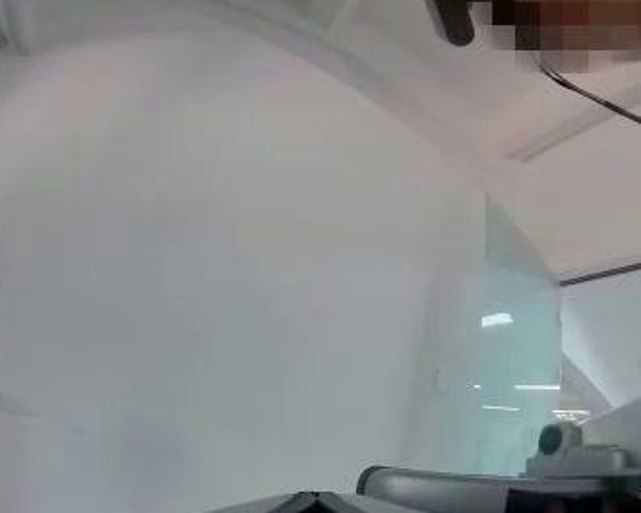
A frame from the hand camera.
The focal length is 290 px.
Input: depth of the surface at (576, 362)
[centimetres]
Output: 181.6 cm
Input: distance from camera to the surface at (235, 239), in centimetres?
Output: 81.0 cm
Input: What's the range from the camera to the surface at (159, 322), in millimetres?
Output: 644 mm
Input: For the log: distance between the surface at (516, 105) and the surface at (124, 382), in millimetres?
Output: 2675 mm
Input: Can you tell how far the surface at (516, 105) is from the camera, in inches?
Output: 75.0 in
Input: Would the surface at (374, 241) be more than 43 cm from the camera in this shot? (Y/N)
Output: Y
